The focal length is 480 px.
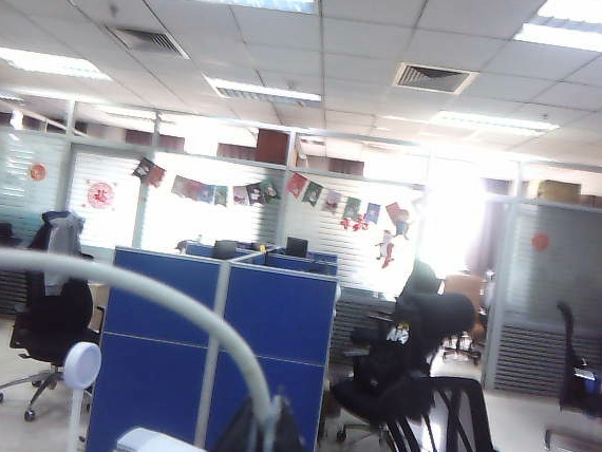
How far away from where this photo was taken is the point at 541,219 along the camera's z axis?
339.1 centimetres

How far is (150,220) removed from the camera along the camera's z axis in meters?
3.370

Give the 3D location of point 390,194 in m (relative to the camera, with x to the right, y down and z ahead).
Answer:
(0.641, -0.224, 3.421)

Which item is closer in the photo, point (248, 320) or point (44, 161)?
point (248, 320)

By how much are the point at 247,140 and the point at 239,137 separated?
0.240 ft

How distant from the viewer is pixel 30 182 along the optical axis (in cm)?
325.3

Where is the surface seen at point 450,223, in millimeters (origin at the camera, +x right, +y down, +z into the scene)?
(1131, -20, 3607)

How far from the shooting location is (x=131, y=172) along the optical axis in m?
3.387

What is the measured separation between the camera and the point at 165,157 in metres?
3.401

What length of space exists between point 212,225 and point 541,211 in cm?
232.5

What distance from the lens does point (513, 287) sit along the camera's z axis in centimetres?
335.6

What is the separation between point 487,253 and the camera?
3570 mm

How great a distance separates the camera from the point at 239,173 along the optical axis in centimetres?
333.6

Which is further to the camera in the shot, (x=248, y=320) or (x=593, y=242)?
(x=593, y=242)

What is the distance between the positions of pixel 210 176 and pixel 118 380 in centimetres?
172.4

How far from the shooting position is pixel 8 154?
3.276 metres

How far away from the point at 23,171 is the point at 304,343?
8.089 feet

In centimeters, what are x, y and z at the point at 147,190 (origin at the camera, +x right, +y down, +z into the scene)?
(-107.4, -24.8, 338.2)

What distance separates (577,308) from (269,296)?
2.474m

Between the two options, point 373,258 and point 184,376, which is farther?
point 373,258

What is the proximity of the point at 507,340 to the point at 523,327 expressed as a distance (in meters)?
0.140
